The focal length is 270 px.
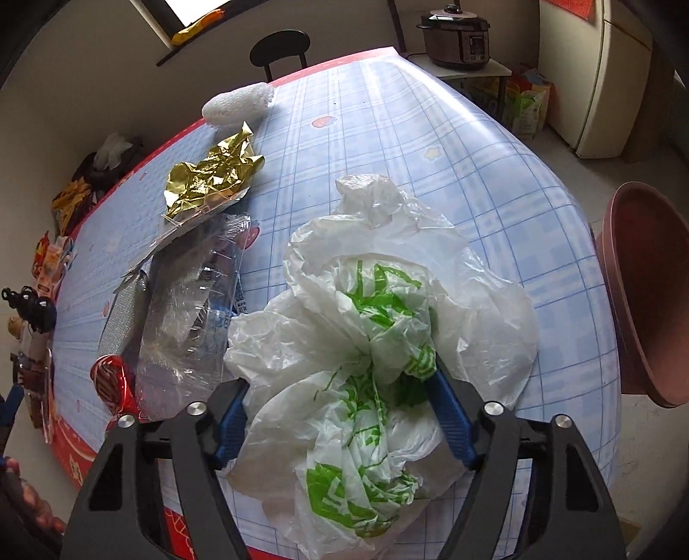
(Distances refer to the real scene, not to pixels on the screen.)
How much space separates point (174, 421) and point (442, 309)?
0.106 metres

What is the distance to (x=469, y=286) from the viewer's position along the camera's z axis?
0.364 feet

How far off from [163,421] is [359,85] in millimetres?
385

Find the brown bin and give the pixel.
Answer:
[646, 292]

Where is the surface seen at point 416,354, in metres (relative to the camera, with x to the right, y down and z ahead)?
(0.026, 0.024, 0.088)

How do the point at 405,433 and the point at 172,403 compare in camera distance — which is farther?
the point at 172,403

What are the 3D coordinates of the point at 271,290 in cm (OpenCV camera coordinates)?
(-5.4, 0.3, 19.4)

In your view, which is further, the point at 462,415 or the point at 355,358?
the point at 355,358

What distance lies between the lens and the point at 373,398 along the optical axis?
0.294 feet

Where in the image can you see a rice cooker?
[457,34]

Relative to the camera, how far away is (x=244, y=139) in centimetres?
25.8

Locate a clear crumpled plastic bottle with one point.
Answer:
(193,310)

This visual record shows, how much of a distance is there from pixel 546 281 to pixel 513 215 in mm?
45

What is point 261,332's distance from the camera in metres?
0.101

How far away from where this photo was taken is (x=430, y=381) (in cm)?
9.2

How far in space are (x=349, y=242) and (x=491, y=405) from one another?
0.086 m

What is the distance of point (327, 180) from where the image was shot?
21.9 cm

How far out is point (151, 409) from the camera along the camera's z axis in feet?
0.482

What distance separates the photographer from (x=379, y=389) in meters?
0.093

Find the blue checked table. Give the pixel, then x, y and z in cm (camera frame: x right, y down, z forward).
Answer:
(387, 111), at (4.7, -18.5, 23.4)

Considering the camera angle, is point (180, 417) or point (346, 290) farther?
point (346, 290)
